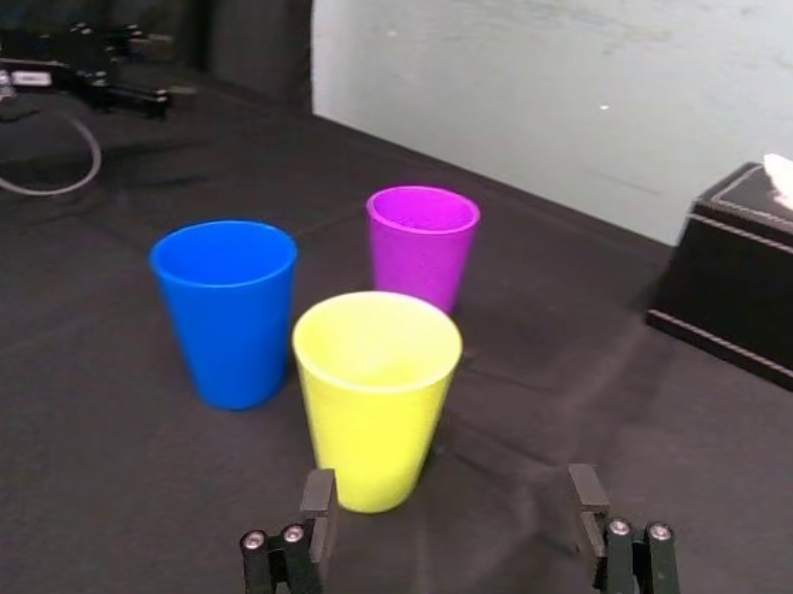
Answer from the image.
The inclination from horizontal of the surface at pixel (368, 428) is 82°.
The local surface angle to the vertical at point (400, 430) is 8°.
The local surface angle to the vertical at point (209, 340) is 9°.
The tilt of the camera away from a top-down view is 57°.
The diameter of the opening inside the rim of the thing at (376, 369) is 2 inches.
